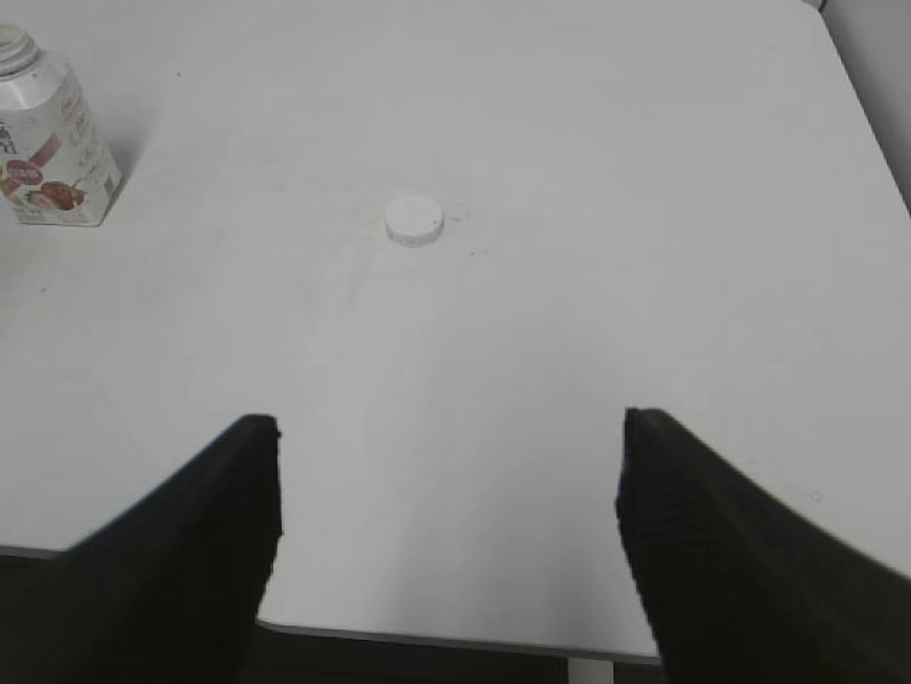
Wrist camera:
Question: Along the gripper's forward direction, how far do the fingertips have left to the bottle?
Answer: Around 329 millimetres forward.

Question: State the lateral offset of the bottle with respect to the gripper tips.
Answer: For the bottle: 230 millimetres left.

